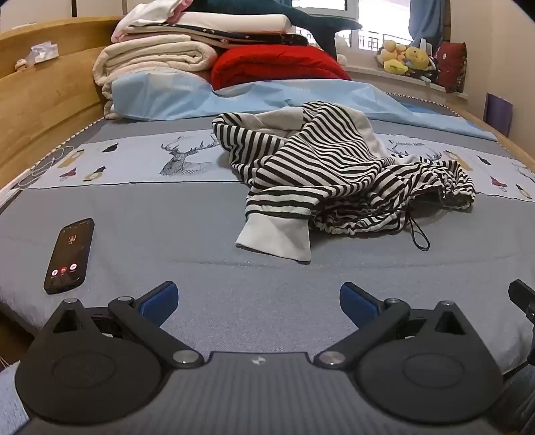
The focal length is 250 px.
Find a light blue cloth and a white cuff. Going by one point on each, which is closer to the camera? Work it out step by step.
Light blue cloth: pixel (143, 95), depth ≈ 81.5 cm
White cuff: pixel (283, 237), depth ≈ 30.6 cm
Depths: 30.6 < 81.5
Answer: white cuff
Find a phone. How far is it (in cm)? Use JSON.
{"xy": [66, 274], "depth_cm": 27.4}
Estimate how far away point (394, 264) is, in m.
0.284
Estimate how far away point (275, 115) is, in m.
0.501
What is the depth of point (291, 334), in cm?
22.6
